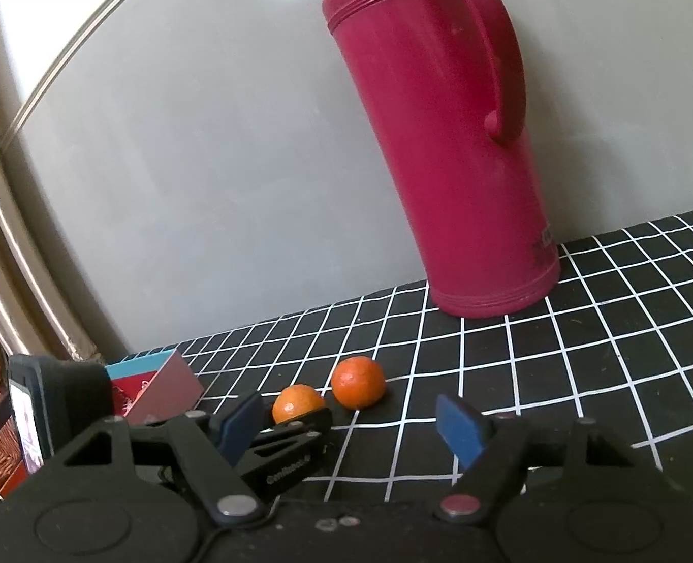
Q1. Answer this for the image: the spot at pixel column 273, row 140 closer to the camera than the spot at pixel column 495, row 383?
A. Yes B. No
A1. B.

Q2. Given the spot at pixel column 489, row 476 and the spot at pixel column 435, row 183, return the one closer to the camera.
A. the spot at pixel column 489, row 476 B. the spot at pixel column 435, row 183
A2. A.

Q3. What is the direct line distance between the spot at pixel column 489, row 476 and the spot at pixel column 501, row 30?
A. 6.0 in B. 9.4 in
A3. B.

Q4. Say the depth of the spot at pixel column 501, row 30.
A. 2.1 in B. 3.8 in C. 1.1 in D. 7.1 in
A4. D.

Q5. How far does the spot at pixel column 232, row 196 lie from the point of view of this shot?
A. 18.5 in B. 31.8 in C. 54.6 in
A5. A.

